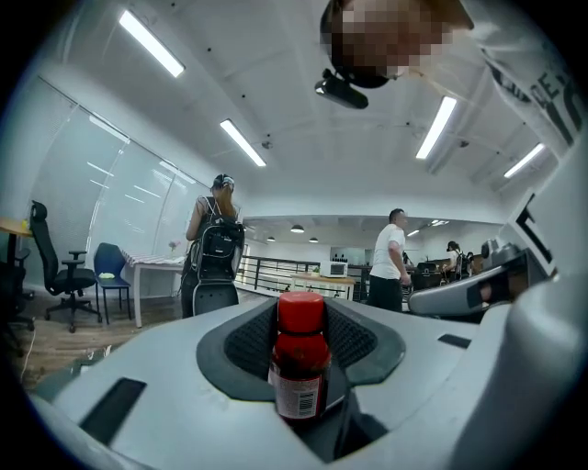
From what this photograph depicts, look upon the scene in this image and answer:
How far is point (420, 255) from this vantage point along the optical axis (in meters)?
4.765

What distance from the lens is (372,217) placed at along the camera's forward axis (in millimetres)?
2970

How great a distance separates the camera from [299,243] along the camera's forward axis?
5.544 m

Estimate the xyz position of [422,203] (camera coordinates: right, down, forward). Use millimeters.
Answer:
(2979, -727, 2613)

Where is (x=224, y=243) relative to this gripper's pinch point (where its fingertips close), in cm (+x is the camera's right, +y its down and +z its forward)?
(-50.1, 1.5, 77.2)

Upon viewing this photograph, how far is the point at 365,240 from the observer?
191.31 inches

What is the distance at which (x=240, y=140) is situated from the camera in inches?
78.72

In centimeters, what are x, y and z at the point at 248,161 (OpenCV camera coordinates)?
(-137.1, -205.9, 354.8)

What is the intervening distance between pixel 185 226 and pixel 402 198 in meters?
4.804

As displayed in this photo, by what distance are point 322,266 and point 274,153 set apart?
10.132 feet

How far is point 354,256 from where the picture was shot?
511.3 centimetres

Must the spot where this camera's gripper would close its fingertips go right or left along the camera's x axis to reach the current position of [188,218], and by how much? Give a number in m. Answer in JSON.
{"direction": "left", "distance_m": 2.198}

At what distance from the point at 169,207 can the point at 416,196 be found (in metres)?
5.265

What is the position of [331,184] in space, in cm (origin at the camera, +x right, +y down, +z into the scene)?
(87.1, -125.0, 338.7)

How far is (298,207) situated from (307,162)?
1.376 metres

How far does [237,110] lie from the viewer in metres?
1.957

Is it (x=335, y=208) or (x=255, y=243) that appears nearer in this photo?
(x=335, y=208)

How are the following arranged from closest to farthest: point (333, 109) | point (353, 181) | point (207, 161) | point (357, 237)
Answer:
point (333, 109)
point (207, 161)
point (353, 181)
point (357, 237)

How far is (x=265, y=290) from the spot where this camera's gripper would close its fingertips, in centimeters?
383.8

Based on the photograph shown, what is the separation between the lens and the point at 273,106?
2116mm

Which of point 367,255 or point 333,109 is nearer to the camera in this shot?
point 333,109

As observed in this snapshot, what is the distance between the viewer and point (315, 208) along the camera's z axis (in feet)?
11.071

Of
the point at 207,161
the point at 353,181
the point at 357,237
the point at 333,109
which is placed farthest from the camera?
the point at 357,237

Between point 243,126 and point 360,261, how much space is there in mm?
5498

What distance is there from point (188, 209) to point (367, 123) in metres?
4.017

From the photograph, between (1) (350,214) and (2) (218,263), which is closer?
(2) (218,263)

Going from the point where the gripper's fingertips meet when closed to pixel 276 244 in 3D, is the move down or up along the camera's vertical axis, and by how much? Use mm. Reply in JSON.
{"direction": "down", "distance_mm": 407}
